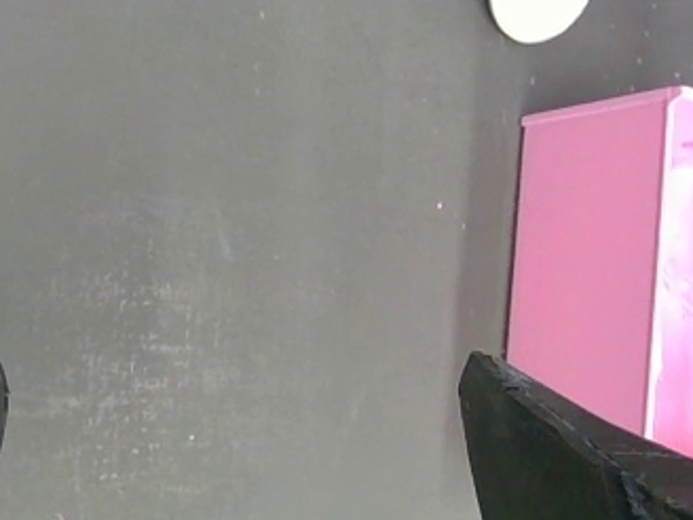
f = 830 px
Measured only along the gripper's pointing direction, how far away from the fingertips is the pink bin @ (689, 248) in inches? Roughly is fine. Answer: 8
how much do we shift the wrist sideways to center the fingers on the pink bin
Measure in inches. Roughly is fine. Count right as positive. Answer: +9
